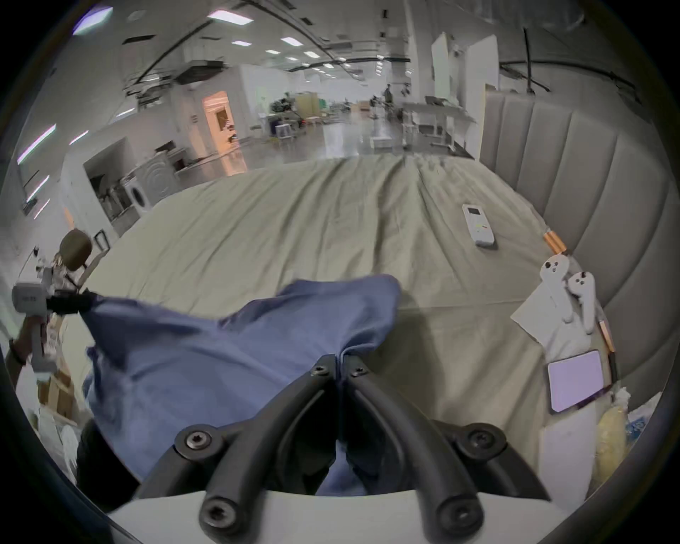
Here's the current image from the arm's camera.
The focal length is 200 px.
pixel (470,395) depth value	0.171 m
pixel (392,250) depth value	0.343 m
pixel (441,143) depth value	2.747 m
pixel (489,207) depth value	0.413 m
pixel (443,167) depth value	0.615 m
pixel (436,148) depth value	2.563 m
